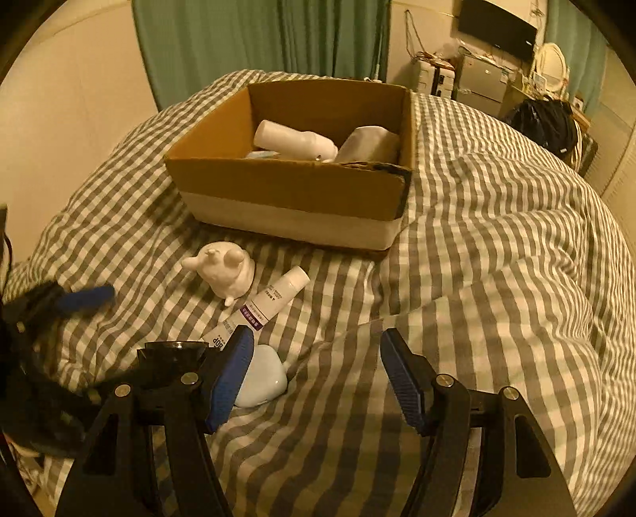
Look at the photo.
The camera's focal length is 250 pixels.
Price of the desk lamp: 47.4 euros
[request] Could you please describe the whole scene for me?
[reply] A bed with a rumpled checked cover fills most of the view, with an open cardboard box holding some white items and a few small white objects lying in front of it. Black gripper parts with blue pads reach in from the bottom and left. Behind the bed are green curtains, a dark screen and some other furniture.
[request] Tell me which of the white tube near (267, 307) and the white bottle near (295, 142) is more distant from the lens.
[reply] white bottle
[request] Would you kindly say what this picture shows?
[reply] It shows black grippers with blue pads over a checked bed cover, where a cardboard box and several small white items have been placed.
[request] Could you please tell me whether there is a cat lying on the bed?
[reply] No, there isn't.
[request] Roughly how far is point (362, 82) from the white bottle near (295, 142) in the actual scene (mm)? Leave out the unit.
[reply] 117
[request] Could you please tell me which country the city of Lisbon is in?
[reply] Portugal.
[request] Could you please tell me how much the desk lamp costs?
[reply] The desk lamp costs 47.4 euros.
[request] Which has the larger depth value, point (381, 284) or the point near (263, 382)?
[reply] point (381, 284)
